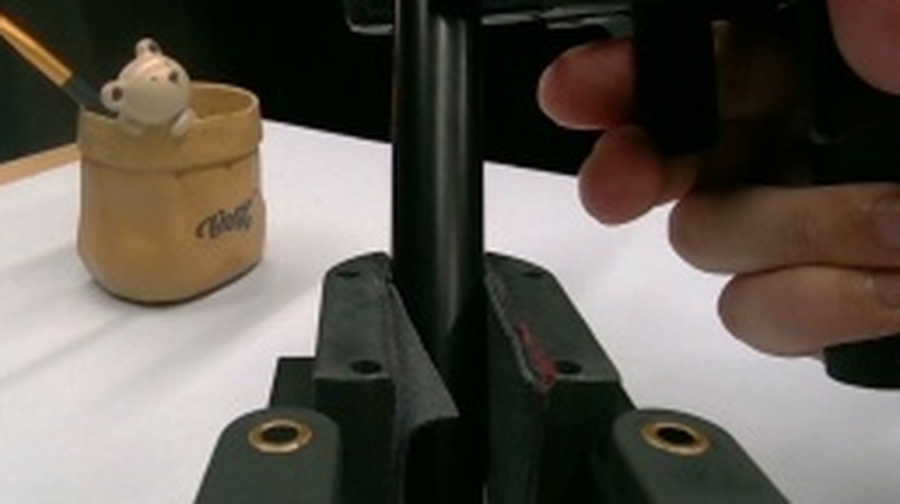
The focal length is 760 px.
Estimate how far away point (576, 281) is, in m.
0.36
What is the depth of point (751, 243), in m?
0.16
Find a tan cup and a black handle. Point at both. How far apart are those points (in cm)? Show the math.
Tan cup: at (166, 208), depth ≈ 30.5 cm
Black handle: at (435, 180), depth ≈ 8.8 cm
Difference across the image ≈ 8.8 cm
Depth difference = 30.5 - 8.8 = 21.7 cm
Total distance = sqrt(difference across the image^2 + depth difference^2) = sqrt(8.8^2 + 21.7^2) = 23.4 cm
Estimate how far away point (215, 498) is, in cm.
6.1
